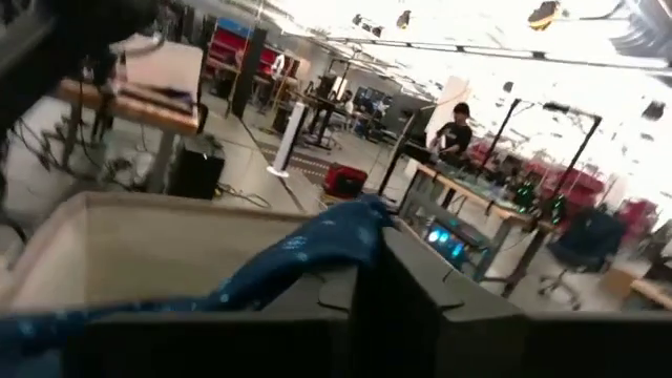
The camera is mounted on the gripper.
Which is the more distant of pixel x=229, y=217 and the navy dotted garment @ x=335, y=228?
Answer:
Pixel x=229, y=217
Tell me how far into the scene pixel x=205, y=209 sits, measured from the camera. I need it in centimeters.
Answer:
28 cm
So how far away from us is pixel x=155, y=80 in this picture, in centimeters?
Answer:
171 cm
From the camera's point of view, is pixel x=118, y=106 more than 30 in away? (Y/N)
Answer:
Y
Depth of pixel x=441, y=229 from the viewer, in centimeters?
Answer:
302 cm
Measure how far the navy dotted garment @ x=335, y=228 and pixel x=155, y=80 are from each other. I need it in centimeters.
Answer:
195 cm
